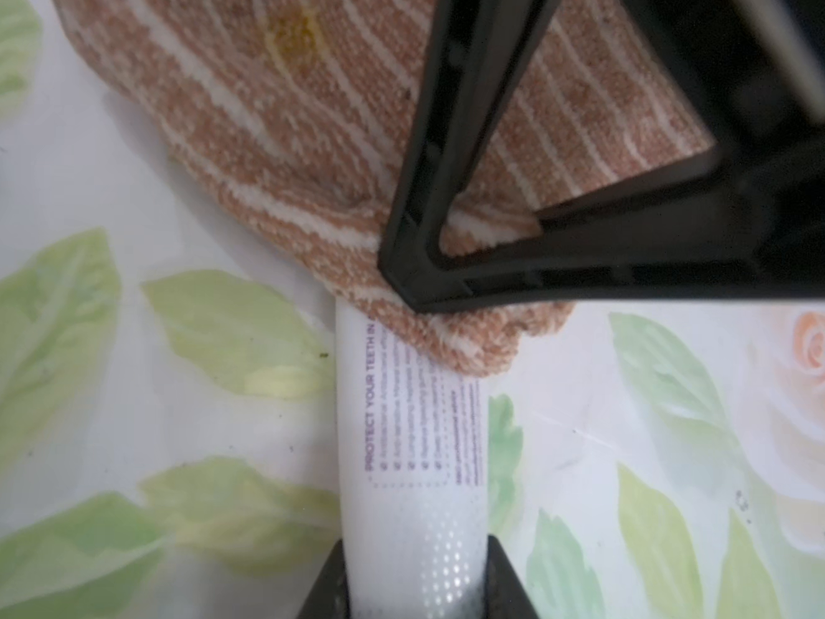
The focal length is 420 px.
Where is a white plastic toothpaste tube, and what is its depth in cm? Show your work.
Position in the image: (411, 471)
Edges: (341, 506), (487, 505)
Size in the image = √((487 - 341)² + (506 - 505)²) = 146 px
Real size ≈ 3.0 cm
Depth = focal length × real size / size in the image = 420 × 3.0 / 146 = 8.6 cm
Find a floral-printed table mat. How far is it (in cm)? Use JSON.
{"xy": [30, 386], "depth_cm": 8.7}
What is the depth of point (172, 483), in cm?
9.0
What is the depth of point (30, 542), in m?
0.082
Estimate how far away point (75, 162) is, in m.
0.099
